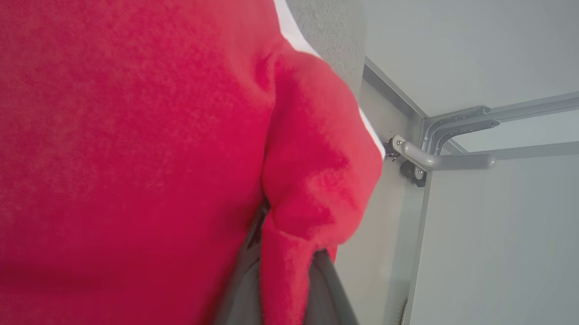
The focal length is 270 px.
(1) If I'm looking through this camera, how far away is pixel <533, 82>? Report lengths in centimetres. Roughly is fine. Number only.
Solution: 57
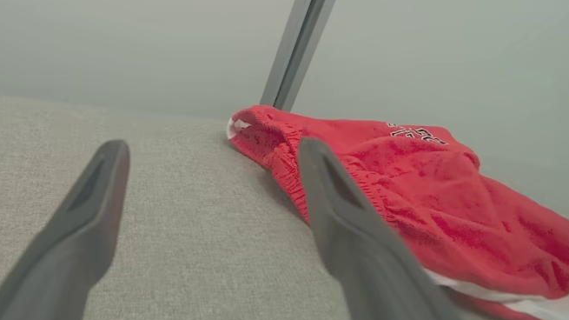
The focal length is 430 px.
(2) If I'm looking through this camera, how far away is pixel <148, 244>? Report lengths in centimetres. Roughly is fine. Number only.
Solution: 25
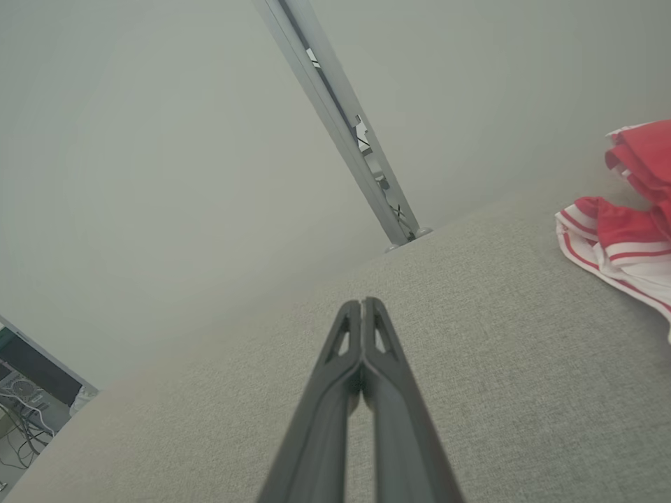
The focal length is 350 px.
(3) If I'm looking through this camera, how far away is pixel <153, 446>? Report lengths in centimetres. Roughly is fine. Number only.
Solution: 37
